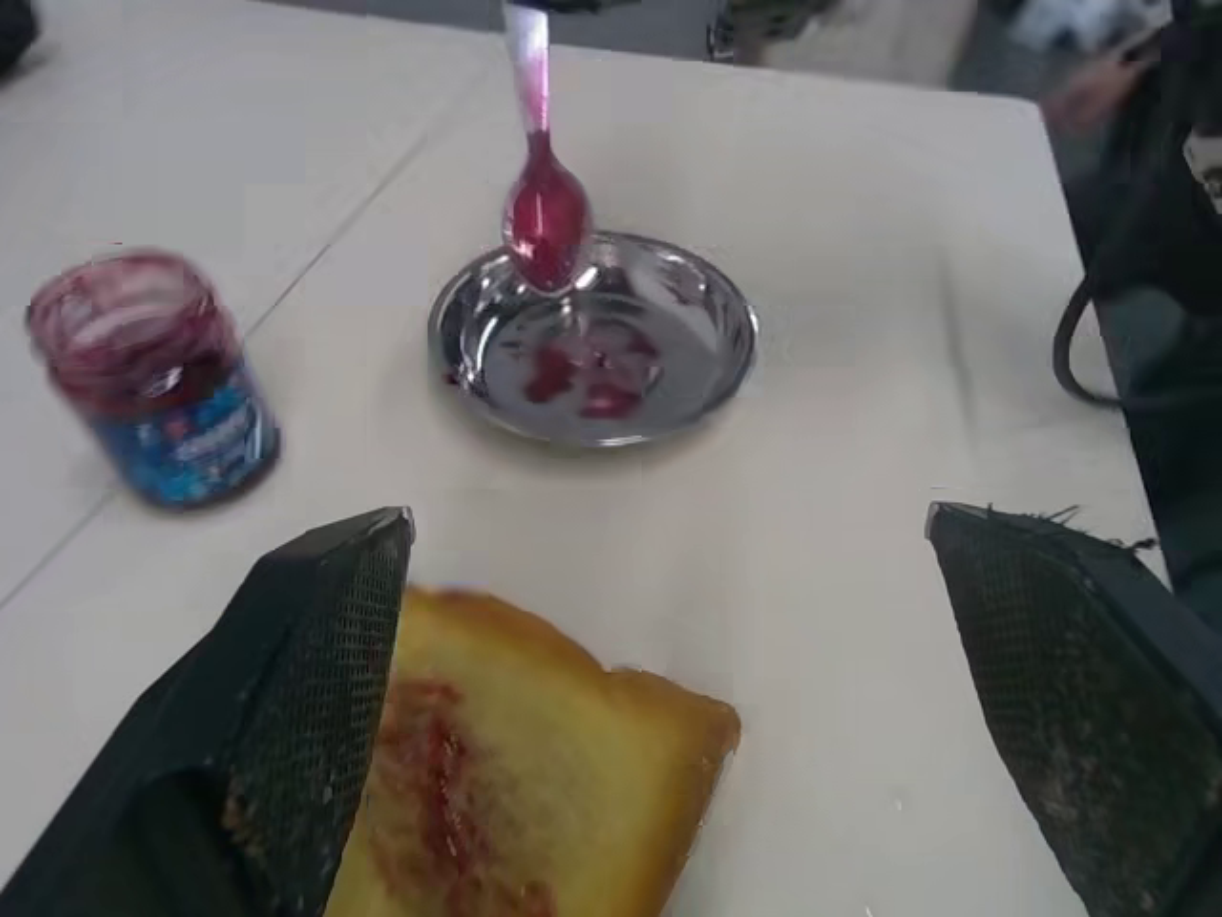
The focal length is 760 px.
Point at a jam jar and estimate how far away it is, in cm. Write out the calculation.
Position in the image: (153, 377)
Opposite edges: (95, 260), (215, 501)
Size in pixels = √((215 - 95)² + (501 - 260)²) = 269 px
Real size ≈ 8.8 cm
Distance = focal length × real size / size in pixels = 760 × 8.8 / 269 = 24.9 cm
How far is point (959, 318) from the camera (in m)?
0.37
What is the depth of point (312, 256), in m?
0.39
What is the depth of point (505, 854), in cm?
18.6
